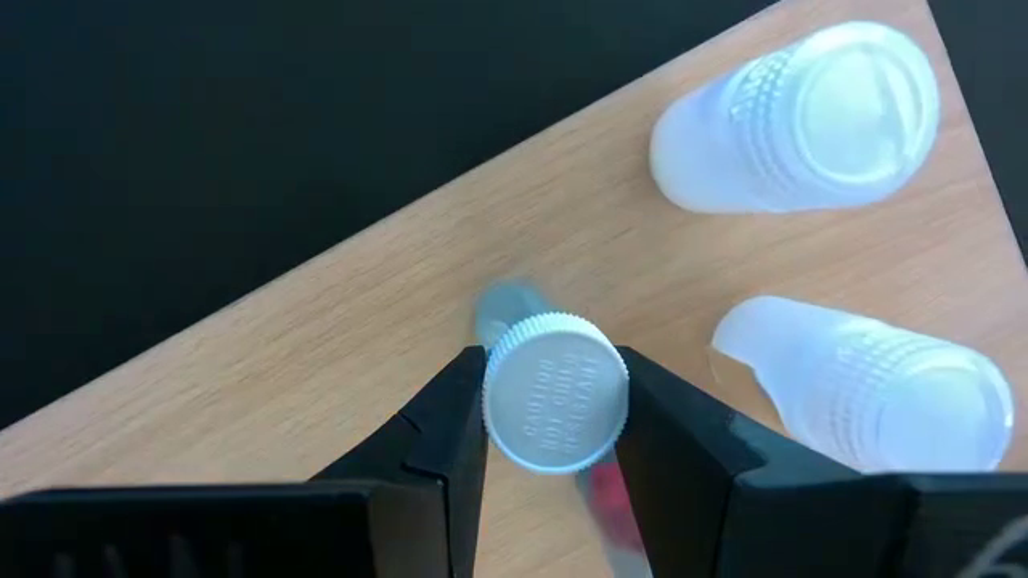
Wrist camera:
> Does the width of the white bottle at [800, 135] exceed 7 cm?
A) Yes
B) No
B) No
> How long is the white bottle at [800, 135] at its longest point?
A) 3 cm
B) 6 cm
B) 6 cm
> Find the depth of the white bottle at [800, 135].
A) 9 cm
B) 18 cm
A) 9 cm
